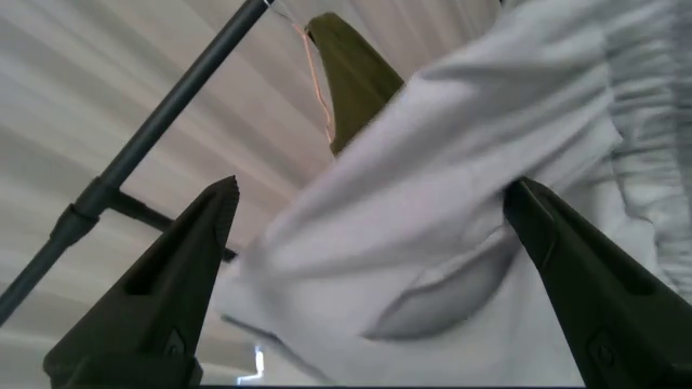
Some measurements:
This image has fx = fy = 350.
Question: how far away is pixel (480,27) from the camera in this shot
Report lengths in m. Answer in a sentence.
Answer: Relative to the camera, pixel (480,27) sits at a depth of 1.617 metres.

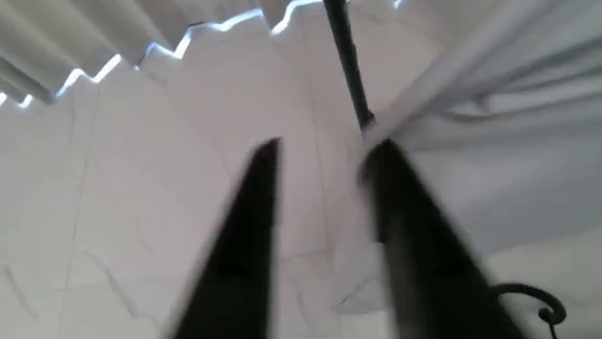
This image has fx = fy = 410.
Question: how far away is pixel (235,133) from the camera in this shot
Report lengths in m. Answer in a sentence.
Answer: Relative to the camera, pixel (235,133) sits at a depth of 1.254 metres.

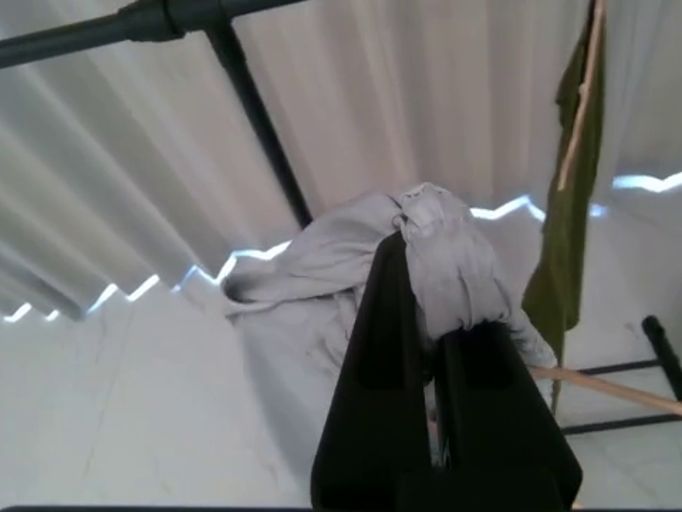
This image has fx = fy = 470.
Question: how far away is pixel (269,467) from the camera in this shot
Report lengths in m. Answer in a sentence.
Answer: Relative to the camera, pixel (269,467) sits at a depth of 1.260 metres.

